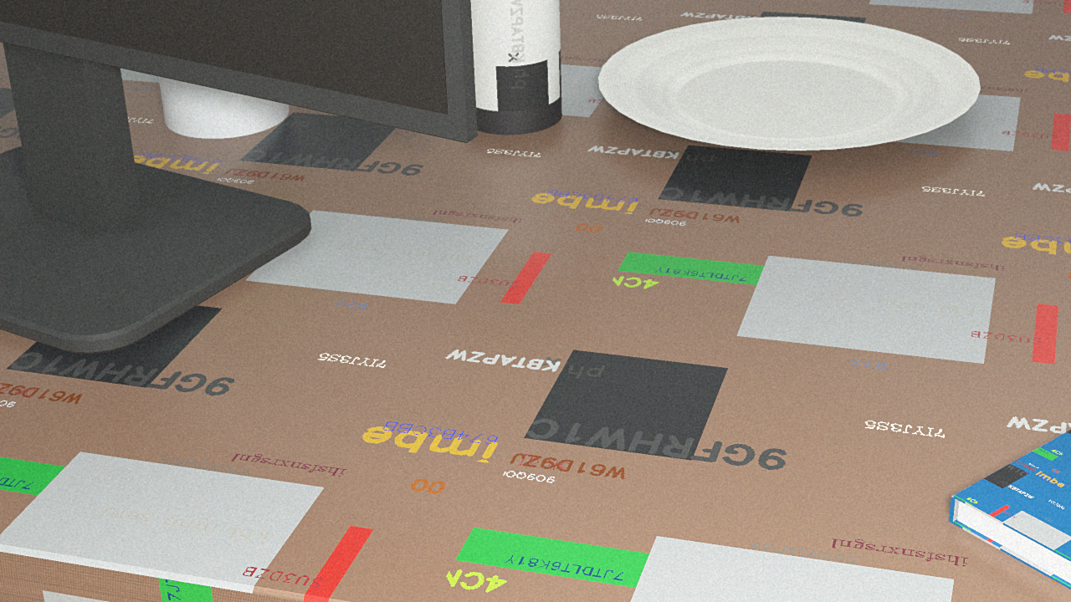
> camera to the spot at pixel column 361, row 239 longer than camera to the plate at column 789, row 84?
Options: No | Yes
No
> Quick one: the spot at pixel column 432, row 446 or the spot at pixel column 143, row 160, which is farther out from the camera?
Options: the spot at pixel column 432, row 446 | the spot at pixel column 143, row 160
the spot at pixel column 143, row 160
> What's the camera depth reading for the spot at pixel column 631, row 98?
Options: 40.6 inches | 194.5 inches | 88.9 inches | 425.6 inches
40.6 inches
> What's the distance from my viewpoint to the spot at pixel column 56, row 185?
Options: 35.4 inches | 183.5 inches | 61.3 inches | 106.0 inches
35.4 inches
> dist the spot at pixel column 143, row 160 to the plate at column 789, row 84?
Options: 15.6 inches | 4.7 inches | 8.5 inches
15.6 inches
